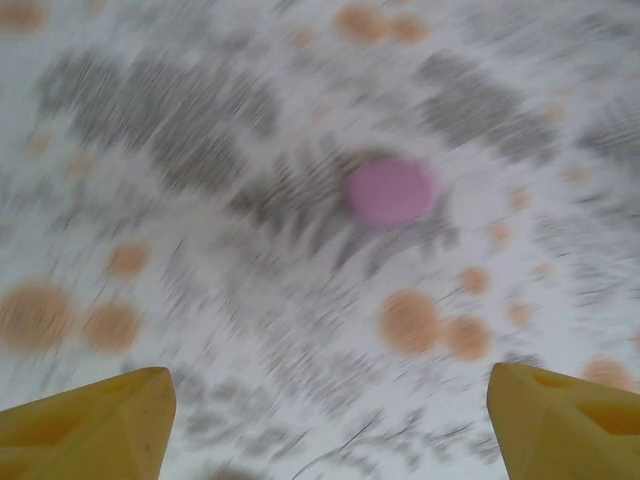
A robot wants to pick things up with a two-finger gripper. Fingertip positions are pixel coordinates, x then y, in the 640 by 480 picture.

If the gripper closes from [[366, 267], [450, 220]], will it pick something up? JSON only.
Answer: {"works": false, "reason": "slips"}

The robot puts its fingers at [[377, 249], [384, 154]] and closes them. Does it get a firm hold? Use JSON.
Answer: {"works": true}

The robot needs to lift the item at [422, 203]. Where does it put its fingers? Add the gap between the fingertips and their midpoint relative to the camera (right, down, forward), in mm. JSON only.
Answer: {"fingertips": [[378, 159], [388, 244]], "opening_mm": 63, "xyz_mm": [41, -27, 265]}

